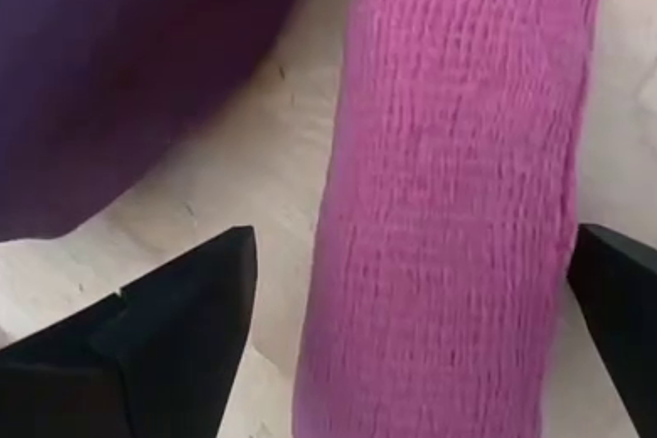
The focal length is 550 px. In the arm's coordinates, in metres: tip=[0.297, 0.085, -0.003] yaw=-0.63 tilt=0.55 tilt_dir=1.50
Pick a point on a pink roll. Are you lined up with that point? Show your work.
Pink roll: at (452, 133)
Going straight down, the gripper lands at: (414, 246)
Offset right in the picture ≈ 0.011 m
Offset up in the picture ≈ 0.019 m
Picture right, in the arm's axes = (cos(yaw), sin(yaw)) = (cos(-0.63), sin(-0.63)) = (0.808, -0.589)
Picture up, in the arm's axes = (-sin(yaw), cos(yaw)) = (0.589, 0.808)
Move = offset right * picture right + offset up * picture up = 0.011 * (0.808, -0.589) + 0.019 * (0.589, 0.808) = (0.020, 0.009) m
Target = tip + move = (0.297, 0.085) + (0.020, 0.009) = (0.317, 0.094) m
Distance to move = sqrt(0.020^2 + 0.009^2) = 0.022 m
Lined up (within 0.02 m)? 0.022 >= 0.02, so no
